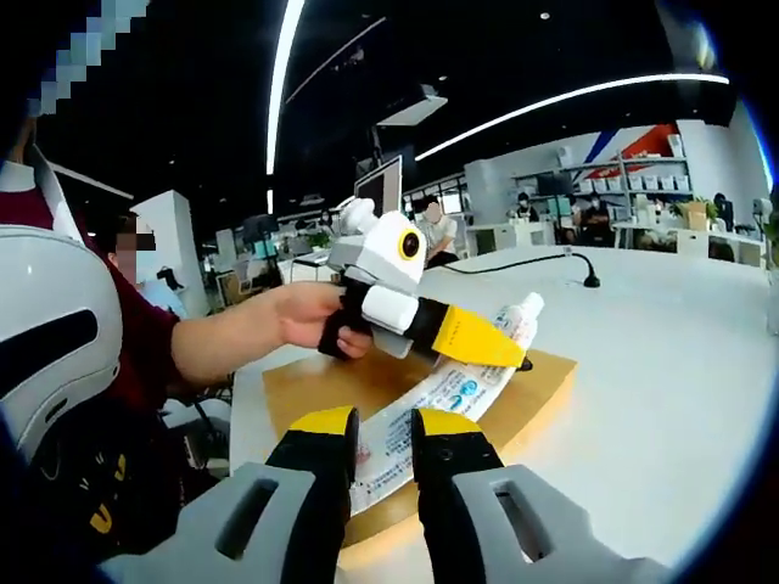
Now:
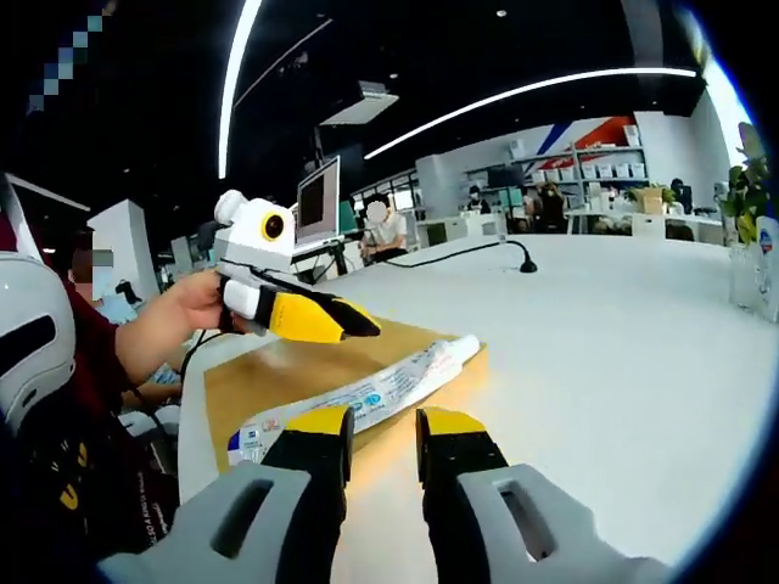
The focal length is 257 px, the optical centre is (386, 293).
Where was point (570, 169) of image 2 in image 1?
[617, 179]
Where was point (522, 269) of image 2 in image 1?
[586, 283]
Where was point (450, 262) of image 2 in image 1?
[514, 271]
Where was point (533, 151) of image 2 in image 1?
[581, 159]
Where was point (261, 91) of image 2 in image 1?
[312, 89]
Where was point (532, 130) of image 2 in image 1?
[579, 137]
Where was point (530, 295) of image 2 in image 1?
[593, 310]
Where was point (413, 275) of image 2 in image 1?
[475, 282]
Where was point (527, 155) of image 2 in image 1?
[575, 163]
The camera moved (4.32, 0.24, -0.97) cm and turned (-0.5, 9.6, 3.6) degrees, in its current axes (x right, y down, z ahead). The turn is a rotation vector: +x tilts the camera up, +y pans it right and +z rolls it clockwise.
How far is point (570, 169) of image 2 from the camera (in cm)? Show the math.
Same point in image 1: (617, 179)
Lens distortion: too large to triangulate
Depth ≈ 366.9 cm
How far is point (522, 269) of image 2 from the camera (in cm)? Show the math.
Same point in image 1: (586, 283)
Lens distortion: too large to triangulate
Depth ≈ 46.3 cm
